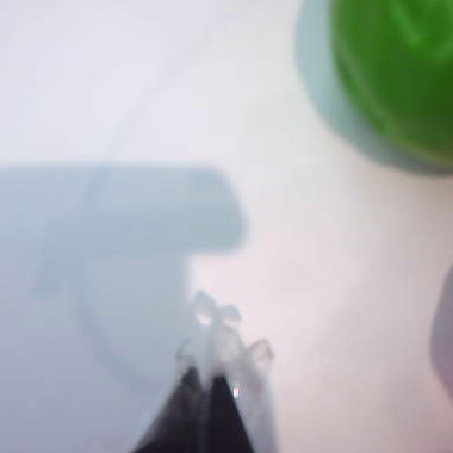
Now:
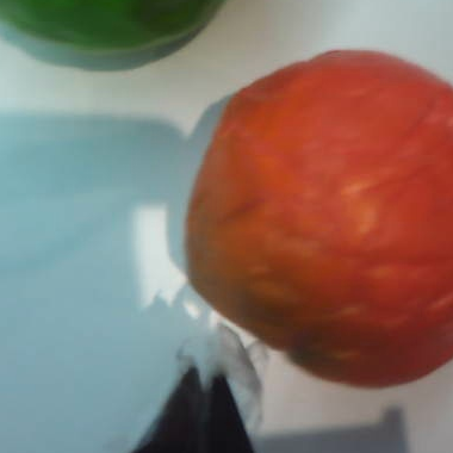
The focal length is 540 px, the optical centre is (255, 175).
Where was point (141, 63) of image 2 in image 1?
[445, 172]
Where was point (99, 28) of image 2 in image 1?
out of view
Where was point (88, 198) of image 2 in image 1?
[391, 290]
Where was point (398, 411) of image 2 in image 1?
out of view
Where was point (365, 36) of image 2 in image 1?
out of view
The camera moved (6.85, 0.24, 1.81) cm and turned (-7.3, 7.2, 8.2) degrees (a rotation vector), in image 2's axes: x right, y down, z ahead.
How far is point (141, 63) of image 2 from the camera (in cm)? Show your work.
Match in image 1: (445, 172)
Lens distortion: small
Without the rotation = (445, 172) rotated by (7.3, -7.2, -8.2) degrees = (366, 82)
Parallax in x = 366 - 141 = 225 px
Pixels from centre = 366 - 255 = 111 px
Depth = (focal length · move right - pixels from centre · move ahead) / parallax = (540 · 6.85 - 111 · 1.81) / 225 = (3699 - 200.91) / 225 = 3498.09 / 225 = 15.5 cm
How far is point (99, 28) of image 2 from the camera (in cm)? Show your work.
Match in image 1: out of view, so can't triangulate
Depth by eye ≈ 11.0 cm
